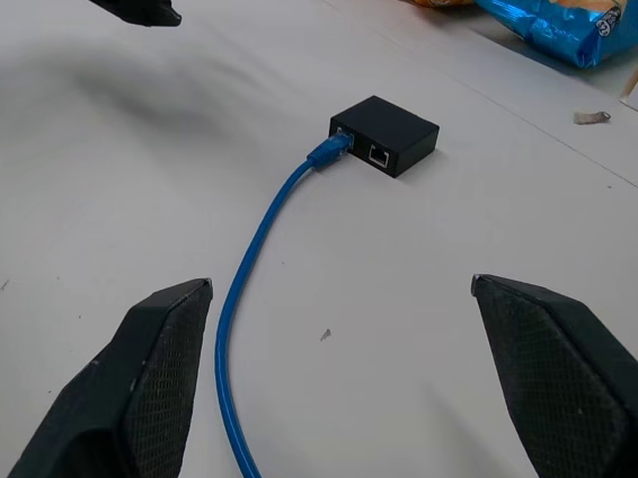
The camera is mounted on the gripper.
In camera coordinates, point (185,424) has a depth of 80 mm.
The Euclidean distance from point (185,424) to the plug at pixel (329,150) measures 209 mm.
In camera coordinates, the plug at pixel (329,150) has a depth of 267 mm.
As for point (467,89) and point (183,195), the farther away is point (467,89).
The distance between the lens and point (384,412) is 159 mm.
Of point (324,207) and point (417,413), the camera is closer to point (417,413).
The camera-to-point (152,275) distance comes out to 201 mm.
